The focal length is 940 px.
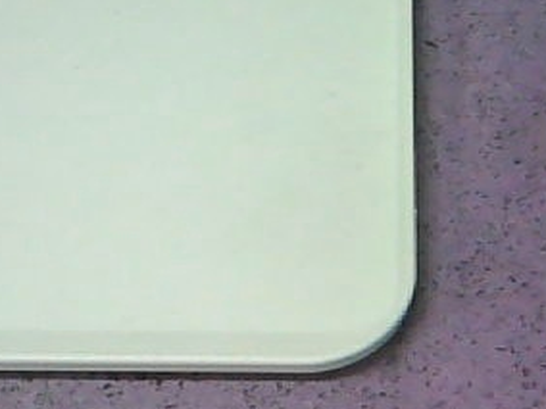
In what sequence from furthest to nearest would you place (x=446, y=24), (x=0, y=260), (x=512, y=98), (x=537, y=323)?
(x=446, y=24)
(x=512, y=98)
(x=0, y=260)
(x=537, y=323)

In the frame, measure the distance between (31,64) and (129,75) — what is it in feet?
0.135

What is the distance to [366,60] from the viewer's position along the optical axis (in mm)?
381

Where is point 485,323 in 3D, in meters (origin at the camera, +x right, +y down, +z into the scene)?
(0.068, 0.038, 0.299)

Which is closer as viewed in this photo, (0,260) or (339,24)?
(0,260)

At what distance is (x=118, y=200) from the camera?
0.345m

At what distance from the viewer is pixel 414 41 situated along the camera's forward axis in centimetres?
38.9

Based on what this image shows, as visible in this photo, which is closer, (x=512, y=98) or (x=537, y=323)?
(x=537, y=323)

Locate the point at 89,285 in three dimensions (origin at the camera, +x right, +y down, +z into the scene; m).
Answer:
(-0.061, 0.027, 0.323)

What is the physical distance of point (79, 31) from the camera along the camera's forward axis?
0.406 metres

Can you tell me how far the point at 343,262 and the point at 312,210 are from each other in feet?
0.084

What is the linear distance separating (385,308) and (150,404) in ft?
0.258

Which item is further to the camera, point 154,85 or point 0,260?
point 154,85

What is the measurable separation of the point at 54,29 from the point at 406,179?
17.2cm

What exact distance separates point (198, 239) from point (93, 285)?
0.126 feet

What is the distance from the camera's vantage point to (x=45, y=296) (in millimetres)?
322

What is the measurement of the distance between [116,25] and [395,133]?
133 millimetres

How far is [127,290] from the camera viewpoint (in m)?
0.319

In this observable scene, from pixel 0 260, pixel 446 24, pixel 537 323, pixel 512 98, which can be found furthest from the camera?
pixel 446 24

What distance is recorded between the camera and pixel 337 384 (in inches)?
11.45

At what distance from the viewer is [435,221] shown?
32.8 centimetres

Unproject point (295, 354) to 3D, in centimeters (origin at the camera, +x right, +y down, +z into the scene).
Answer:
(0.7, 4.6, 29.1)

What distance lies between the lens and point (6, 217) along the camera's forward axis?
0.345m
